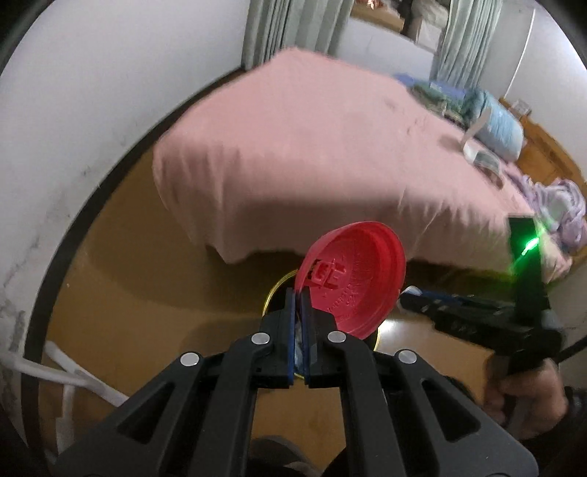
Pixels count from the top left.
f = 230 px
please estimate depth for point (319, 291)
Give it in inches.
5.7 in.
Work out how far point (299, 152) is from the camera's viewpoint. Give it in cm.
42.9 cm.
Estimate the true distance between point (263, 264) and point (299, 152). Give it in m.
0.430 m.
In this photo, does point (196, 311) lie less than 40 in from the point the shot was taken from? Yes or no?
Yes.
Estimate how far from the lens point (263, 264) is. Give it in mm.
751 mm.
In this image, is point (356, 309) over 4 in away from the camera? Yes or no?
Yes.
